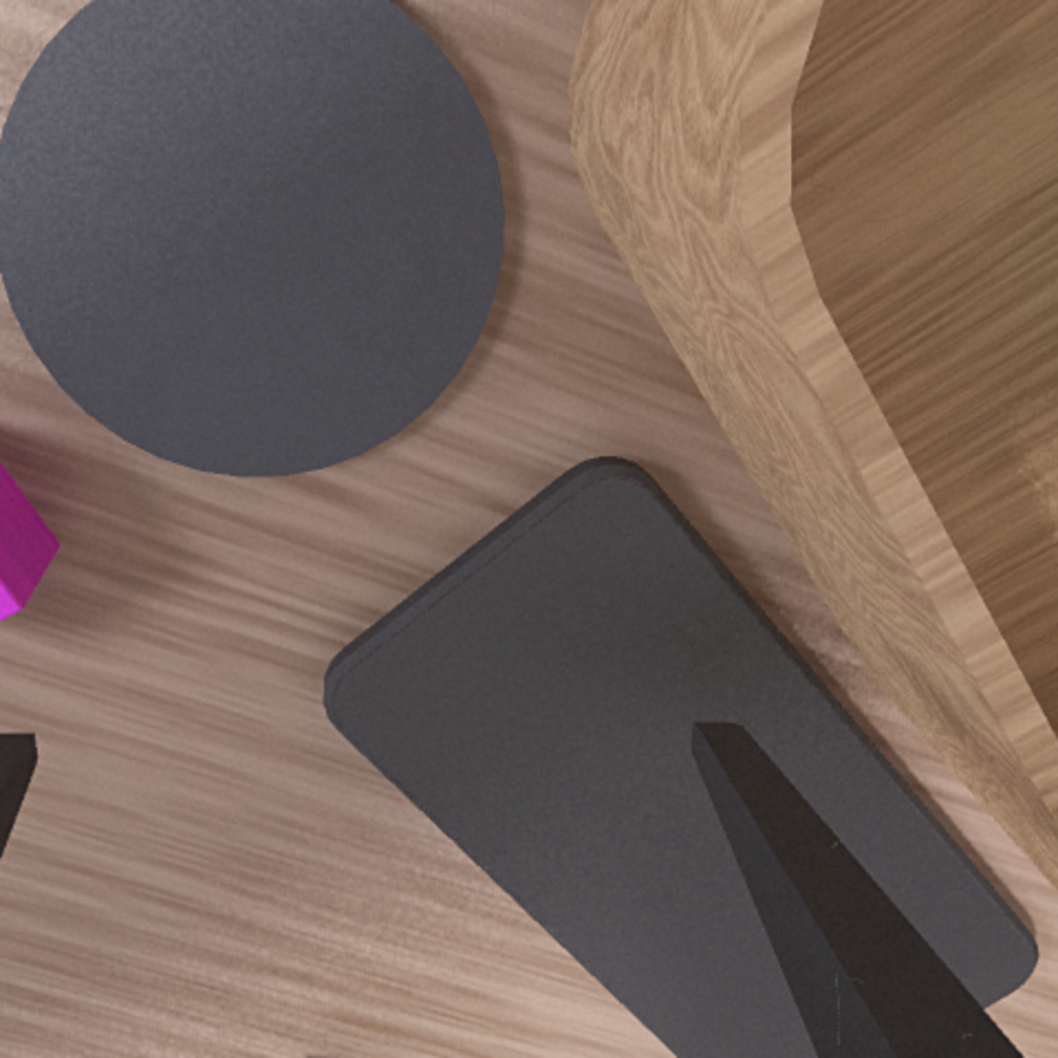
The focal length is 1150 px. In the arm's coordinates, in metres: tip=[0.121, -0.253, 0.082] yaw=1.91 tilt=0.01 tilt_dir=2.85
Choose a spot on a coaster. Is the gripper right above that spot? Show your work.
Coaster: pixel (247, 225)
Where the gripper would land: (357, 514)
Offset right in the image ≈ -0.017 m
Offset up in the image ≈ 0.054 m
Image right, in the arm's axes = (cos(yaw), sin(yaw)) = (cos(1.91), sin(1.91)) = (-0.333, 0.943)
Image up, in the arm's axes = (-sin(yaw), cos(yaw)) = (-0.943, -0.333)
Move = offset right × image right + offset up × image up = -0.017 × (-0.333, 0.943) + 0.054 × (-0.943, -0.333) = (-0.045, -0.034) m
Target = tip + move = (0.121, -0.253) + (-0.045, -0.034) = (0.076, -0.287) m
Length of the move = √((-0.045)² + (-0.034)²) = 0.056 m
Lined up (within 0.02 m)? 0.056 ≥ 0.02, so no
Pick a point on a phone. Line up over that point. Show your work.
Phone: pixel (600, 776)
Where the gripper would land: (357, 514)
Offset right in the image ≈ 0.048 m
Offset up in the image ≈ -0.054 m
Image right, in the arm's axes = (cos(yaw), sin(yaw)) = (cos(1.91), sin(1.91)) = (-0.333, 0.943)
Image up, in the arm's axes = (-sin(yaw), cos(yaw)) = (-0.943, -0.333)
Move = offset right × image right + offset up × image up = 0.048 × (-0.333, 0.943) + (-0.054) × (-0.943, -0.333) = (0.035, 0.063) m
Target = tip + move = (0.121, -0.253) + (0.035, 0.063) = (0.156, -0.190) m
Length of the move = √(0.035² + 0.063²) = 0.072 m
Lined up before moving (within 0.02 m)? 0.072 ≥ 0.02, so no
